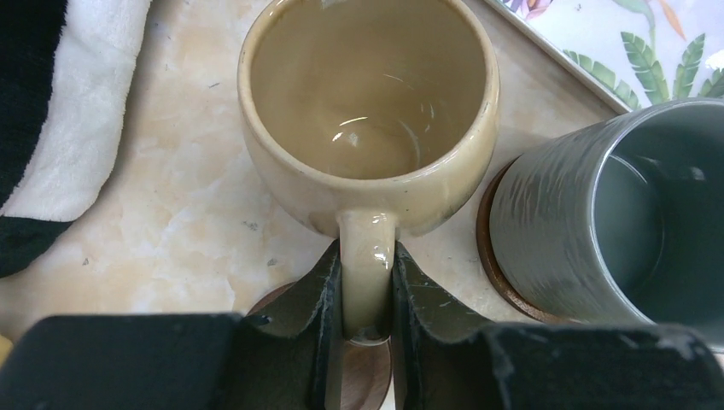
- point <63, 73> camera range: 0.17 meters
- point <52, 233> z distance from camera: 0.20 meters
- true distance point <457, 185> to point <265, 250>: 0.13 meters
- Distance (point <63, 73>, point <52, 233>): 0.09 meters
- depth at point <119, 392>: 0.03 meters
- which farther point <313, 97> or point <265, 250>: point <265, 250>
- point <352, 300>–point <313, 97> distance: 0.10 meters
